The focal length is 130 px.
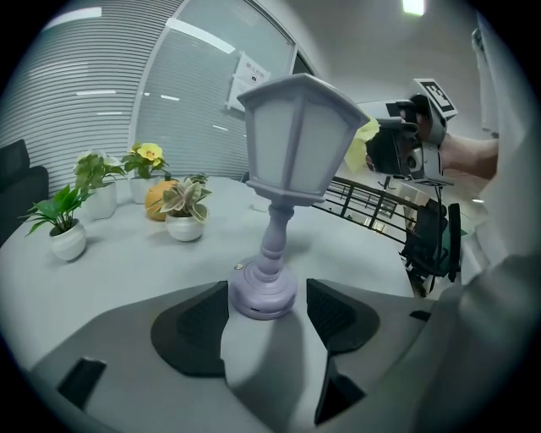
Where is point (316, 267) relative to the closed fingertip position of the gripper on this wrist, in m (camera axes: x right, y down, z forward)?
(0.060, 0.023, 0.069)

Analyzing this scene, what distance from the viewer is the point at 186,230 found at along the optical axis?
15.4cm

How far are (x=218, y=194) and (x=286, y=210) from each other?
430 mm

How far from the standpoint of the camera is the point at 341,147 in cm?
6.0

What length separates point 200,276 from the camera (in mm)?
125

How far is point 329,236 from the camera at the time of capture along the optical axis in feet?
0.965

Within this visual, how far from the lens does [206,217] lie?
0.153m

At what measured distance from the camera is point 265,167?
7.0 centimetres

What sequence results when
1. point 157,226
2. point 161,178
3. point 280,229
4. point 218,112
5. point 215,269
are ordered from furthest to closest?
point 218,112 → point 161,178 → point 157,226 → point 215,269 → point 280,229

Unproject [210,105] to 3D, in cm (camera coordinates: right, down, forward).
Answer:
(-38.3, -71.2, 60.6)

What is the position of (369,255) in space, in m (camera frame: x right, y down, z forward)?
(0.219, 0.086, 0.236)

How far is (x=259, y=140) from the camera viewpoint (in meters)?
0.065

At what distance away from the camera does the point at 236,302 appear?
0.101m

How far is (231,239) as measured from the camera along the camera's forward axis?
0.671 ft

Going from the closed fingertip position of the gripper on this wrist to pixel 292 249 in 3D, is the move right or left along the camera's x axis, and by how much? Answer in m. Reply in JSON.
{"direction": "right", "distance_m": 0.029}

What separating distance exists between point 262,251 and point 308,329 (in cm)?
8.6

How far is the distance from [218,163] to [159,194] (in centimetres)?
75.7

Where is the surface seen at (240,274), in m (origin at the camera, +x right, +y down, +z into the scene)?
(-0.031, 0.057, 0.119)

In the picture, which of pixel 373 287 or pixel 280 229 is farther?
pixel 373 287

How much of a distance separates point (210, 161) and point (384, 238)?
1.022m

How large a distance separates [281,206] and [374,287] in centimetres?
20.0

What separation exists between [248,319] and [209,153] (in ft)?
3.031

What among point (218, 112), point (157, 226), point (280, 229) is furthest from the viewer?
point (218, 112)

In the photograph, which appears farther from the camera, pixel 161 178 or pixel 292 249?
pixel 161 178

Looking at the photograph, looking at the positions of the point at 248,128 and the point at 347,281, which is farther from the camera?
the point at 347,281

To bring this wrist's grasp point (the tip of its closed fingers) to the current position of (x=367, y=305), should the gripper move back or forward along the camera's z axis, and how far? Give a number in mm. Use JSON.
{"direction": "back", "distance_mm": 63}

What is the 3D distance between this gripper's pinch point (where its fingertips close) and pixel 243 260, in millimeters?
50
